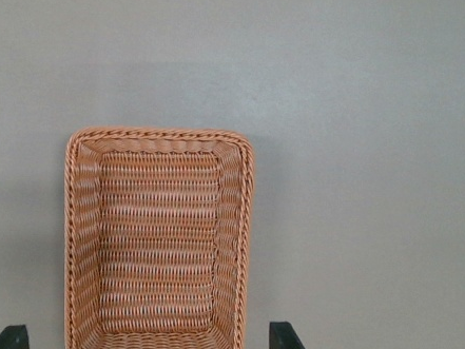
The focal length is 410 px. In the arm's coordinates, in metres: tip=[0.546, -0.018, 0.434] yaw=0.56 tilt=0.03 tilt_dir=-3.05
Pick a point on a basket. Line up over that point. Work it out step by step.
Basket: at (158, 198)
Where the gripper would land: (173, 192)
Error right in the picture ≈ -0.021 m
Error up in the picture ≈ -0.008 m
Picture right, in the arm's axes = (cos(yaw), sin(yaw)) = (cos(0.56), sin(0.56)) = (0.847, 0.531)
Picture up, in the arm's axes = (-sin(yaw), cos(yaw)) = (-0.531, 0.847)
Move = error right · picture right + error up · picture up = -0.021 · (0.847, 0.531) + (-0.008) · (-0.531, 0.847) = (-0.014, -0.018) m
Target = tip + move = (0.546, -0.018) + (-0.014, -0.018) = (0.532, -0.036) m
Length of the move = √((-0.014)² + (-0.018)²) = 0.023 m
Lined up before the move (within 0.02 m)? 0.023 ≥ 0.02, so no
